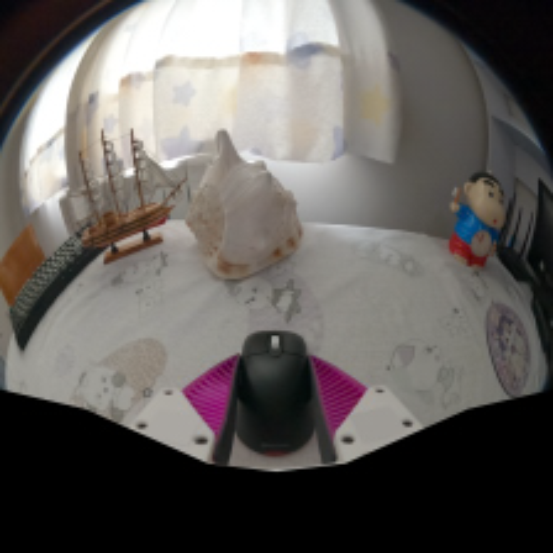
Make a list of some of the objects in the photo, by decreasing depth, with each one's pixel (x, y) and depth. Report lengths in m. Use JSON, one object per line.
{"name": "wooden model sailing ship", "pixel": [117, 203], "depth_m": 0.277}
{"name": "large white seashell", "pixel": [243, 220], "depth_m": 0.262}

